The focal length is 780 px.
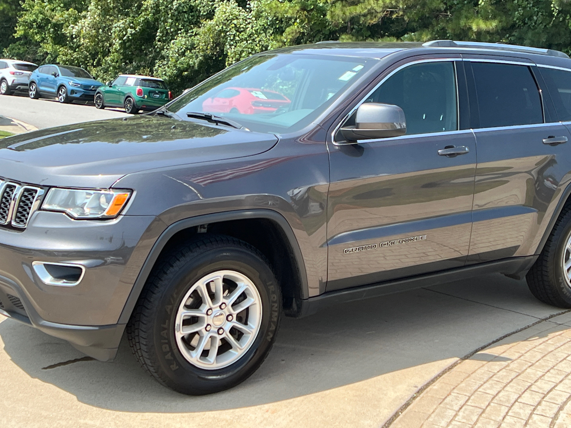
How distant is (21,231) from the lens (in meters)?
3.81

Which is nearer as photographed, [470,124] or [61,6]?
[470,124]

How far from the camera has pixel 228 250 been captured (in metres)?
3.96

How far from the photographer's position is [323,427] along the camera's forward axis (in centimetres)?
382

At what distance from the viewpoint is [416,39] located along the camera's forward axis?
22.4 meters

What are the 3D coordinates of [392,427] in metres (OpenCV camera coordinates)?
(0.52, 1.03, 3.81)

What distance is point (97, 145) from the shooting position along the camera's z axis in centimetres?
411

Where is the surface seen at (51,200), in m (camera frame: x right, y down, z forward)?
(-1.11, -0.06, 3.75)

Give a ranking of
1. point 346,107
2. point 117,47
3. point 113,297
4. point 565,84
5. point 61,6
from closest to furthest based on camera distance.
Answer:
point 113,297, point 346,107, point 565,84, point 117,47, point 61,6

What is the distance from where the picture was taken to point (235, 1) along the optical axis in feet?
99.3

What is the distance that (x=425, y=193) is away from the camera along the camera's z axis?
4.72 metres

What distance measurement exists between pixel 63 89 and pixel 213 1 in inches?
272

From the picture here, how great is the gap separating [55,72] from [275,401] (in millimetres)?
29806

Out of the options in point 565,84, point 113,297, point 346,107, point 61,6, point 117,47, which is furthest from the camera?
point 61,6

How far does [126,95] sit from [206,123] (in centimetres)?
2502

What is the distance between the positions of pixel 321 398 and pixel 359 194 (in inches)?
44.7

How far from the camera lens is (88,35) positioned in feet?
115

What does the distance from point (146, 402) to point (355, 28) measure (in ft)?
73.6

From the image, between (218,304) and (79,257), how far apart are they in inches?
30.3

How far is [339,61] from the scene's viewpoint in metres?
4.93

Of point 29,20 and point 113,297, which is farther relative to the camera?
point 29,20

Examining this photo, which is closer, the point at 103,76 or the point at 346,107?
the point at 346,107

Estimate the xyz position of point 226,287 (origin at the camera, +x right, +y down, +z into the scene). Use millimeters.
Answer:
(-306, 382, 4113)
